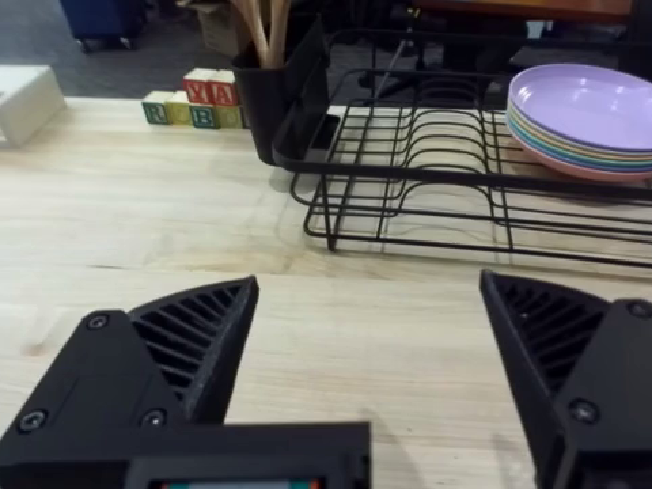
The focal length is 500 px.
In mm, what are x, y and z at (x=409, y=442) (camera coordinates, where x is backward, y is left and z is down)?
(-296, -50, 119)

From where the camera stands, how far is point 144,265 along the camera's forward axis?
0.43m

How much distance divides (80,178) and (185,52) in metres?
3.08

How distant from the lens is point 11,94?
0.58 m

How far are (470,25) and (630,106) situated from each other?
1.24 meters

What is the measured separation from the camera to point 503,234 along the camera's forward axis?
438mm

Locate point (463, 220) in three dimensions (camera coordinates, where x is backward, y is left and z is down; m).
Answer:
(-0.455, -0.129, -0.022)

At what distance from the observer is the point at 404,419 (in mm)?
308

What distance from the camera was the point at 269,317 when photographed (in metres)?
0.38

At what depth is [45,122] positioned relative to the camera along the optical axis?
2.076 feet

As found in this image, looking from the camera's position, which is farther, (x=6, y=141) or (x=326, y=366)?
(x=6, y=141)

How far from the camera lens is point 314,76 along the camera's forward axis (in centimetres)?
49.7

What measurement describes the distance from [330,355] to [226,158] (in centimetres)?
29.4

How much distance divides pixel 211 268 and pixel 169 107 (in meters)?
0.28

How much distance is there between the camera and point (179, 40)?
3490 millimetres

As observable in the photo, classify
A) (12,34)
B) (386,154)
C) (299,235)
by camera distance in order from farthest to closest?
(12,34) > (386,154) > (299,235)

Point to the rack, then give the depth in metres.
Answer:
(507, 178), 0.335 metres

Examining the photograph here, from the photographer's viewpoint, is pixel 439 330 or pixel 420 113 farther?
pixel 420 113
